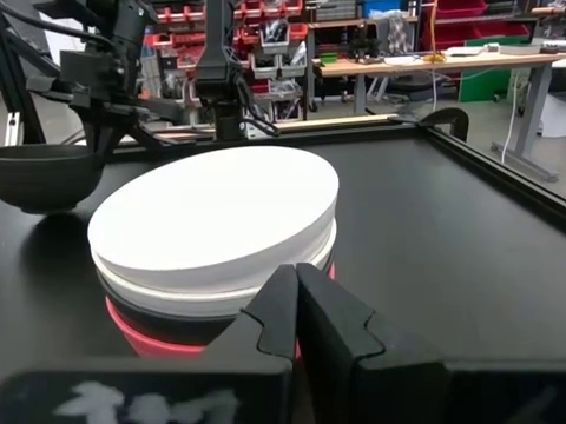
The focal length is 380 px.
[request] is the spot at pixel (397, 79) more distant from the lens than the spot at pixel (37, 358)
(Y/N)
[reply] Y
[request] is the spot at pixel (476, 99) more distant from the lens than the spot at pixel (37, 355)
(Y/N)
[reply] Y
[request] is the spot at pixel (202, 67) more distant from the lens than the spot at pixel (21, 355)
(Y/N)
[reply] Y
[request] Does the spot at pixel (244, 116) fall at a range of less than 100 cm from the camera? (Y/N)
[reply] Y
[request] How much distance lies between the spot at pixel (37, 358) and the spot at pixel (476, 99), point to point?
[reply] About 418.1 cm
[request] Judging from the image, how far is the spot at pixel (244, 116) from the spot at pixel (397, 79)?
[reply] About 270.2 cm
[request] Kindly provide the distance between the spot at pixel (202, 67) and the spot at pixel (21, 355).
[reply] About 51.2 cm
